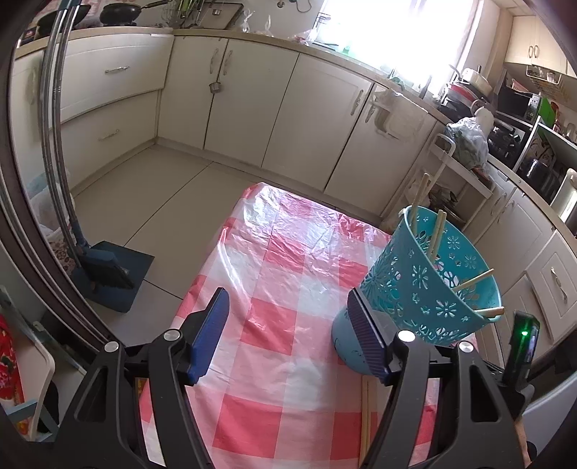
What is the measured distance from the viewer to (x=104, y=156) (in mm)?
780

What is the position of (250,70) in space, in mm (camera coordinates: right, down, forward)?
(-178, -793, 848)

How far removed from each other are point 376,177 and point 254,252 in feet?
3.276

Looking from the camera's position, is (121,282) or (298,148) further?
(298,148)

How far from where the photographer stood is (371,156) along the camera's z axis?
39.94 inches

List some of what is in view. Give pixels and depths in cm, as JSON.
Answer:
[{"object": "turquoise cut-out holder", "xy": [429, 285], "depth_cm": 12.0}]

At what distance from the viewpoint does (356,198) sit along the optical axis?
46.82 inches

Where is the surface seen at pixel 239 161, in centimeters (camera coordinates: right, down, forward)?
(-27.1, -41.5, 119.7)

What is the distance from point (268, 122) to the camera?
3.339 feet

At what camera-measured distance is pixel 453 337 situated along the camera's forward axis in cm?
12.0

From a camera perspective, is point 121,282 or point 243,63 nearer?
point 121,282

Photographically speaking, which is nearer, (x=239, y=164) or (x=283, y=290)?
(x=283, y=290)

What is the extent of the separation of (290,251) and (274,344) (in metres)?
0.137

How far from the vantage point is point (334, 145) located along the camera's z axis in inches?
40.62

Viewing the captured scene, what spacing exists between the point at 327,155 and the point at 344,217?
75.5 cm

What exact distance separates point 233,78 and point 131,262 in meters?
0.947

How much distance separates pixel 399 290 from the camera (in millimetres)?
145

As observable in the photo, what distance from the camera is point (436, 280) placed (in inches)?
4.51
